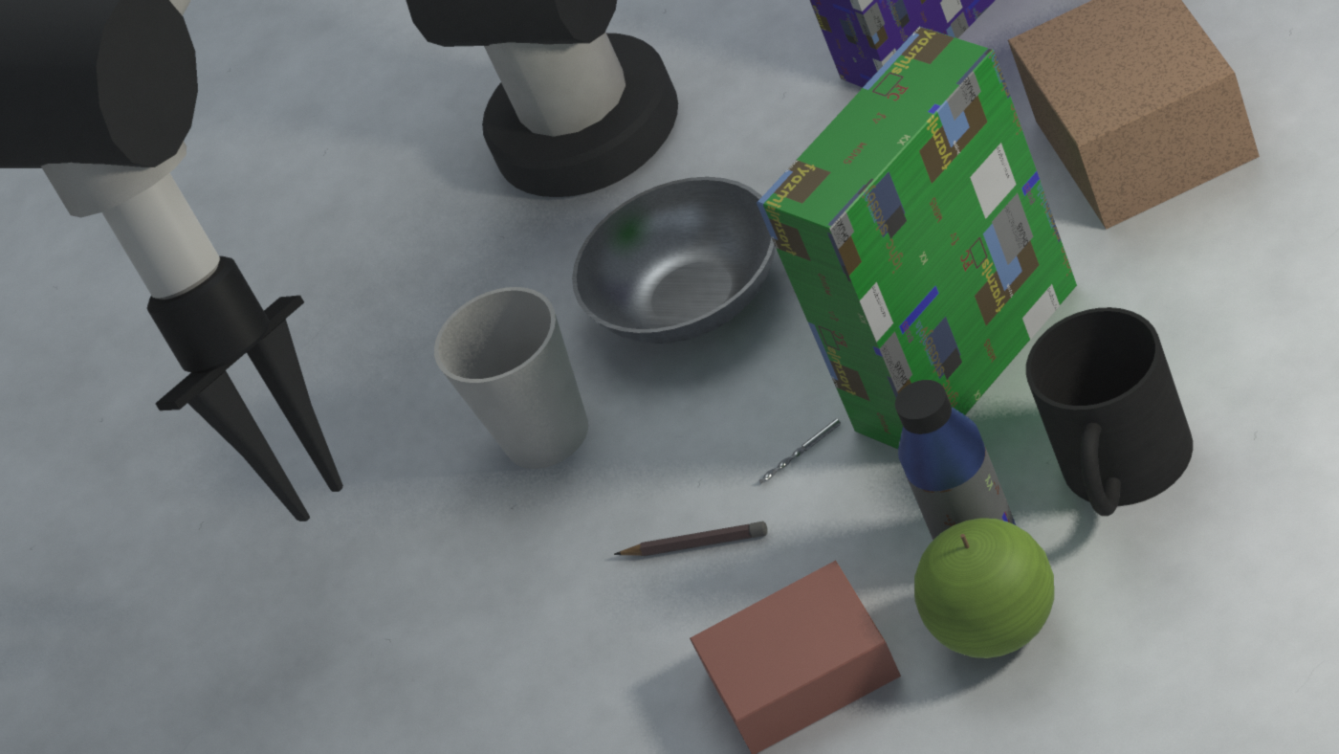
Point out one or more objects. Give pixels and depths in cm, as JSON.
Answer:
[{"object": "cup", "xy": [515, 374], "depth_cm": 222.7}]

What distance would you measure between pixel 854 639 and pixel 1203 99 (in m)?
0.43

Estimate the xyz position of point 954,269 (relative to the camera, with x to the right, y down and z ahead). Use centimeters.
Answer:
(17.1, -6.4, 215.7)

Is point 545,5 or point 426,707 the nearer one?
point 426,707

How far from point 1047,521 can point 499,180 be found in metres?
0.56

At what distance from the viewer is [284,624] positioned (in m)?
2.28

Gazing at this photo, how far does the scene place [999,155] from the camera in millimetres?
2155

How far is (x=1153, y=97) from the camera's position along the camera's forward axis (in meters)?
2.24

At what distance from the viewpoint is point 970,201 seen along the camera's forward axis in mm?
2147

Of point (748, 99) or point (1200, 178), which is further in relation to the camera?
point (748, 99)

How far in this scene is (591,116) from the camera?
2459 millimetres

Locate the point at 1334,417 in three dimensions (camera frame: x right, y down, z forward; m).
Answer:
(0.390, 0.024, 2.114)

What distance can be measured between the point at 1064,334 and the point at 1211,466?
11.6 centimetres

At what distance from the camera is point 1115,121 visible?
2.24 meters

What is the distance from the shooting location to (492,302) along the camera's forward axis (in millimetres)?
2286

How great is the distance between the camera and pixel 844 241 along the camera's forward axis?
2071 millimetres

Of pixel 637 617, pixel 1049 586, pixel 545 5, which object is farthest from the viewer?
pixel 545 5

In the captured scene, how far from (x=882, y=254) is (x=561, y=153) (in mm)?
411
